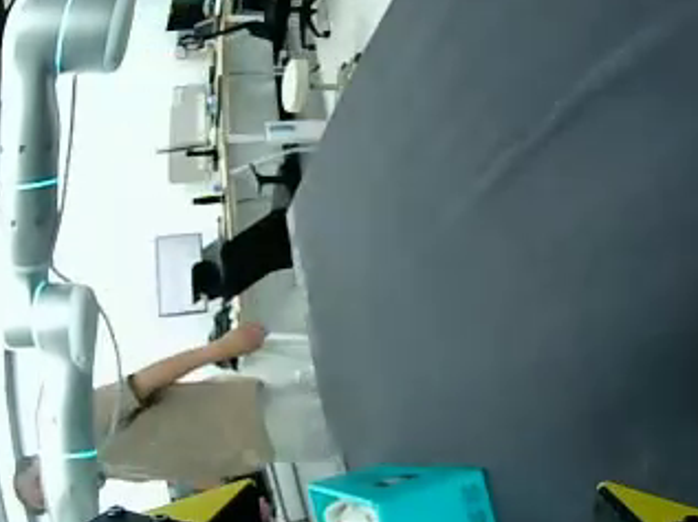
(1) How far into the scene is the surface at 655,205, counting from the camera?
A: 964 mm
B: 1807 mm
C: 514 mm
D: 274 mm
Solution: D
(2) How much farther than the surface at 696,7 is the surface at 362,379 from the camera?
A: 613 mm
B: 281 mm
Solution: A
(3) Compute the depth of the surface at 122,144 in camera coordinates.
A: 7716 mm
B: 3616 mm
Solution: B
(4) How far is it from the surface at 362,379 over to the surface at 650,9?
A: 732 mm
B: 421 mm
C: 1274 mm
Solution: A
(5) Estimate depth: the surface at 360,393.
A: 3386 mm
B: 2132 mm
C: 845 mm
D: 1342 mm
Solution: C
